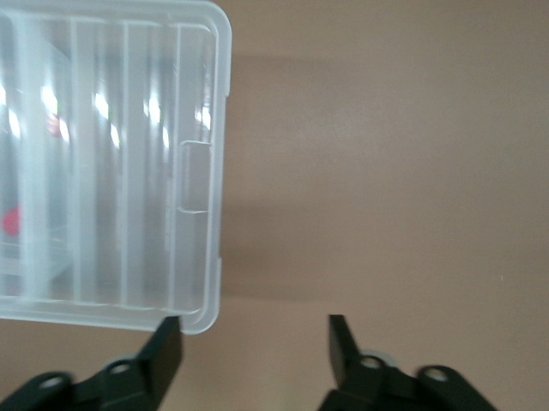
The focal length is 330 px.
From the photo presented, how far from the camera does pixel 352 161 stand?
56.5 centimetres

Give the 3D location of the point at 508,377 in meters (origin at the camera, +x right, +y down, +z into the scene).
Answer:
(0.434, 0.320, 0.616)

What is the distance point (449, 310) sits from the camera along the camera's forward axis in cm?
59.9

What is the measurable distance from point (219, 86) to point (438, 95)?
1.244 ft

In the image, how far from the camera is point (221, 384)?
63.2 centimetres

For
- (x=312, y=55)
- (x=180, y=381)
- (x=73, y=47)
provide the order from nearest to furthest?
(x=73, y=47) < (x=312, y=55) < (x=180, y=381)

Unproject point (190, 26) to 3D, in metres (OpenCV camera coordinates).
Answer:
(-0.097, -0.201, 0.367)

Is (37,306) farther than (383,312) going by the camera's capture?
No

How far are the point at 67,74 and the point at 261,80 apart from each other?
0.910 ft

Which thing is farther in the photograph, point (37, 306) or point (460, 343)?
point (460, 343)

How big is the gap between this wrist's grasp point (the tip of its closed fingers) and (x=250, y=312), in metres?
0.47

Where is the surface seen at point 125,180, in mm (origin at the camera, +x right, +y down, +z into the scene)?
(-205, -36, 448)

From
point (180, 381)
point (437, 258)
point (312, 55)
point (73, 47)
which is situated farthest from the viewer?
point (180, 381)

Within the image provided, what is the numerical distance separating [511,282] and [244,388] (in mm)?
530

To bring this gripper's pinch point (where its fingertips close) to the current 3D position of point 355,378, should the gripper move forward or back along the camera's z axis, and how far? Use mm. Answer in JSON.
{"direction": "back", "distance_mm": 60}

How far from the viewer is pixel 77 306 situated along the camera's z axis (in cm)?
44.3

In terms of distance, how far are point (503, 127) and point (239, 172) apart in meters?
0.45

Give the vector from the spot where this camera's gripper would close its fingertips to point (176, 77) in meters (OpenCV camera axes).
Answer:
(-0.108, -0.214, 0.228)

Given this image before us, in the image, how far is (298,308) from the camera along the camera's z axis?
60.6cm

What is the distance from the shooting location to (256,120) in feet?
1.83

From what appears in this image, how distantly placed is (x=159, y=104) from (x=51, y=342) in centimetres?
52.6

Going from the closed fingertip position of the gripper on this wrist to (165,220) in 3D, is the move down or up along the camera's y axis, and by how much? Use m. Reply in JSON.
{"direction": "up", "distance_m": 0.041}

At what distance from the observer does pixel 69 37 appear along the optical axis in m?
0.40

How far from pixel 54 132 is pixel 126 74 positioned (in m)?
0.14

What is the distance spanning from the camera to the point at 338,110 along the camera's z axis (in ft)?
1.82

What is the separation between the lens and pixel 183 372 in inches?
24.80

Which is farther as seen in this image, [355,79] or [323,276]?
[323,276]
